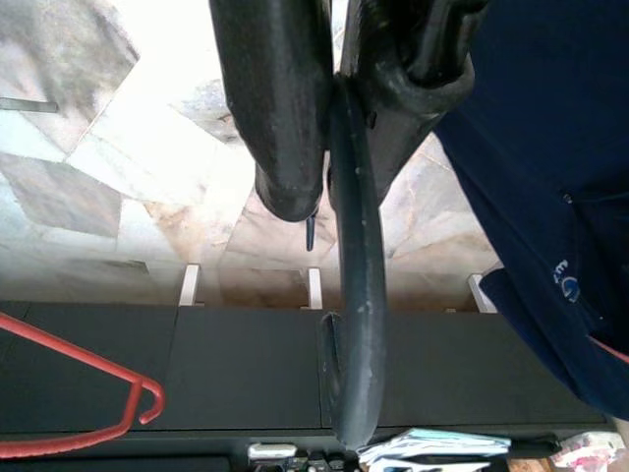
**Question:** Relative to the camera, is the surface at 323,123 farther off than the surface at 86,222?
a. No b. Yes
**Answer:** a. No

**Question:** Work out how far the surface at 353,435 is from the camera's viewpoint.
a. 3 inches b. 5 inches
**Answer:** a. 3 inches

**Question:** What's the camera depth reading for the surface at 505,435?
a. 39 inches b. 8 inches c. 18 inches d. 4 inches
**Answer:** a. 39 inches

